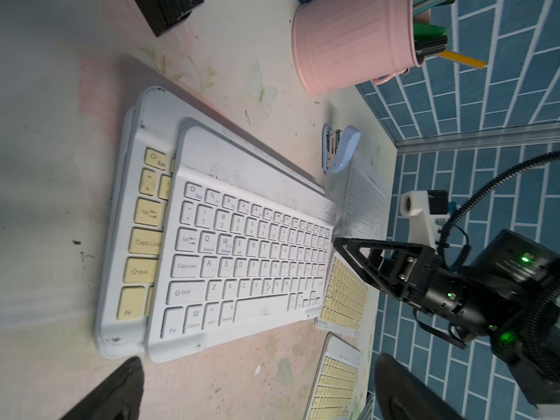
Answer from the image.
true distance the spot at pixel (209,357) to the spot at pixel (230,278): 7.9 centimetres
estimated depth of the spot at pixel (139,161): 12.9 centimetres
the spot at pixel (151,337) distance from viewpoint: 13.5 centimetres
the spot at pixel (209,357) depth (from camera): 20.4 centimetres
